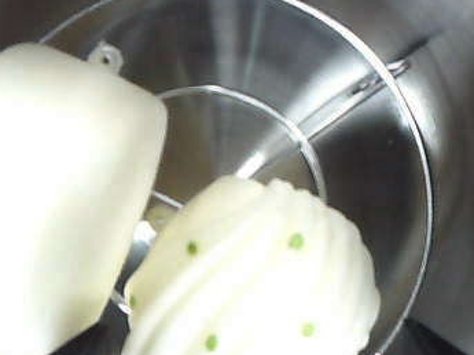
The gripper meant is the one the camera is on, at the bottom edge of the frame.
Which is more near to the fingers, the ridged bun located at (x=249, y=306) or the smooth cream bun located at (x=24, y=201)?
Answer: ridged bun
